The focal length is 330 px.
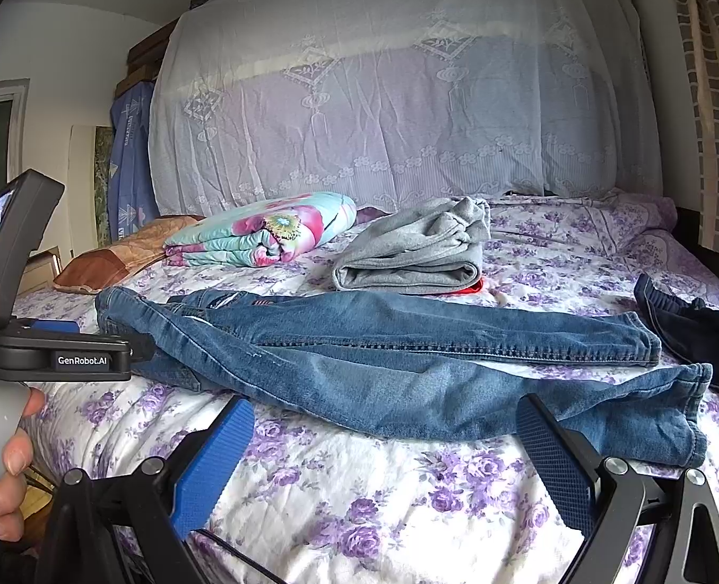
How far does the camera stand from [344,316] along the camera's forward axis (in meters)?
0.379

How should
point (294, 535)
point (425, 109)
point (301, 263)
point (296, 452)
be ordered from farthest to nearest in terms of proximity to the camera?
1. point (425, 109)
2. point (301, 263)
3. point (296, 452)
4. point (294, 535)

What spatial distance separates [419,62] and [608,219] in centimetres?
71.7

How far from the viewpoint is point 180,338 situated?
25.1 centimetres

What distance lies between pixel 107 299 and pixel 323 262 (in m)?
0.464

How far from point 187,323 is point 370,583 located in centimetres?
24.4

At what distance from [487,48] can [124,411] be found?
1153 mm

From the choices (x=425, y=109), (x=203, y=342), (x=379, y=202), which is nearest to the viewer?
(x=203, y=342)

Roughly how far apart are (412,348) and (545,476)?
0.244 metres

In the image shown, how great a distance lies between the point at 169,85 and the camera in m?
1.003

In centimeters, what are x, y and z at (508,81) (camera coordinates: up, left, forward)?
(62.2, -41.6, 73.2)

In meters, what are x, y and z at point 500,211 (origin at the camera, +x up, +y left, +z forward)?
(0.217, -0.371, 0.794)

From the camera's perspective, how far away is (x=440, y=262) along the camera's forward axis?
0.463 metres

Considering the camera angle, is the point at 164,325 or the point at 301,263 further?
the point at 301,263

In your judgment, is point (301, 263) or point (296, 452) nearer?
point (296, 452)

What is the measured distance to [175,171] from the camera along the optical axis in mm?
1127

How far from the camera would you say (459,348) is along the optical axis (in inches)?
12.08

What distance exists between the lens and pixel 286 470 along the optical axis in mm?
188

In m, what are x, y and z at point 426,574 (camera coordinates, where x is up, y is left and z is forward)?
(-0.136, -0.029, 0.112)

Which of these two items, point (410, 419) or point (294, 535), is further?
point (410, 419)

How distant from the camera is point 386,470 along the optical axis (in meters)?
0.182

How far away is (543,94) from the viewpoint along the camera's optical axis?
0.704 meters

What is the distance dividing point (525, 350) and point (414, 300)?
0.157m
